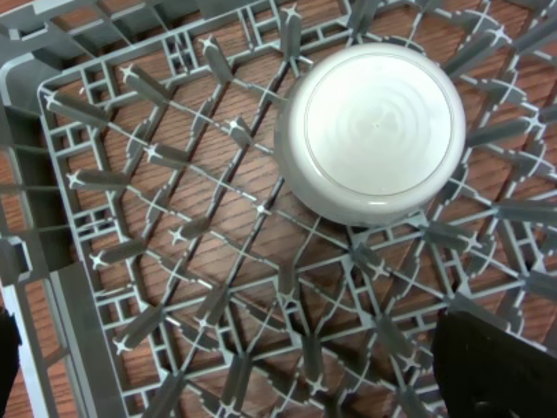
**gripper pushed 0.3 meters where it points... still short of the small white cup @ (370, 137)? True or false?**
false

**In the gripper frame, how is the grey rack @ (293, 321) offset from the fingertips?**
0.051 meters right; 0.172 meters down; 0.185 meters forward

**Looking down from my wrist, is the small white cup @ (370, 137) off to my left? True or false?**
false

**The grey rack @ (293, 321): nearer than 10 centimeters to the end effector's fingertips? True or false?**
false

